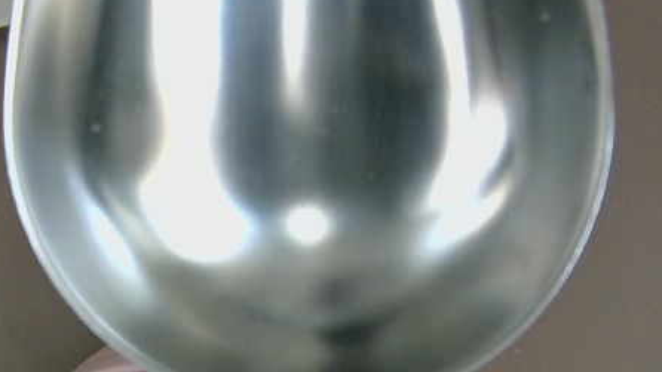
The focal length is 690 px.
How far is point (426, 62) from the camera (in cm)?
13.0
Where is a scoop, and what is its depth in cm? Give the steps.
Location: (309, 157)
Edges: (40, 260), (575, 260)
Size in the image = 575 - 40 = 535 px
Actual size ≈ 9.8 cm
Depth = focal length × actual size / size in the image = 690 × 9.8 / 535 = 12.6 cm
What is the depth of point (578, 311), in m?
0.344
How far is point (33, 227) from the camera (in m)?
0.123
